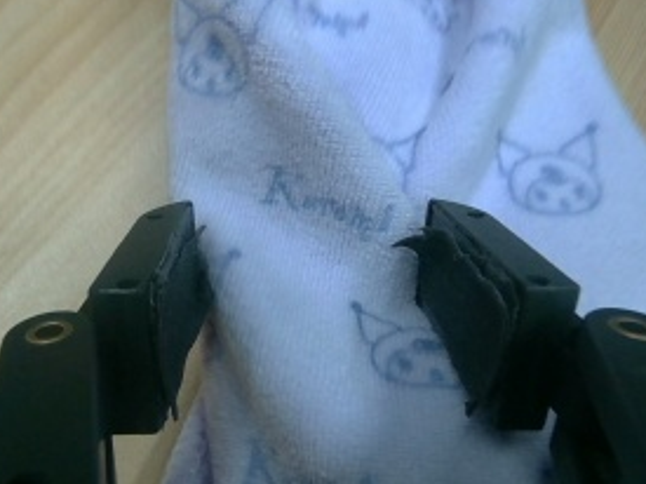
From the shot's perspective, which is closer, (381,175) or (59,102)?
(381,175)

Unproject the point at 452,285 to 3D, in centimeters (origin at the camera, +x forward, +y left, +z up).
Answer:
(9.4, -2.3, -0.8)

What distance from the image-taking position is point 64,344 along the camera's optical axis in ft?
0.215

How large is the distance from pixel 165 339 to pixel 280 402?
25 mm

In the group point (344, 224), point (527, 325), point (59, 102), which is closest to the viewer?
point (527, 325)

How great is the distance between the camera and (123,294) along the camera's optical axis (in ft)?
0.234

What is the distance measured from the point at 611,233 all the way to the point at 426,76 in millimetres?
64

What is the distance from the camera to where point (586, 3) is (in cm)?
19.1

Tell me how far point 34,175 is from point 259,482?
0.320 feet

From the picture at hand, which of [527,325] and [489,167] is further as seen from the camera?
[489,167]

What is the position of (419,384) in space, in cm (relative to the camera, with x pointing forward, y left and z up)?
(9.5, -1.7, -2.6)

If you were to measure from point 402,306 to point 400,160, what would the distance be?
42 mm

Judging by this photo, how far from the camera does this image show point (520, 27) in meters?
0.150

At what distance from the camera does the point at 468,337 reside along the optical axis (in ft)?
0.289

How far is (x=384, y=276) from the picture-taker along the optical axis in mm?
105

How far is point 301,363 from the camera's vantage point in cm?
9.2

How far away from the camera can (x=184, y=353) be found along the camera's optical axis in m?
0.085

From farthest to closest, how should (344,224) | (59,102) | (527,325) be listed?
1. (59,102)
2. (344,224)
3. (527,325)

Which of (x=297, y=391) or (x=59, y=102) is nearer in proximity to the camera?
(x=297, y=391)

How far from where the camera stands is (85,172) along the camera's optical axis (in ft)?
0.431

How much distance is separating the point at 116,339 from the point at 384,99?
94 millimetres

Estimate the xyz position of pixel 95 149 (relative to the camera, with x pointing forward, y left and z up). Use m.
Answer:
(0.135, 0.062, 0.025)
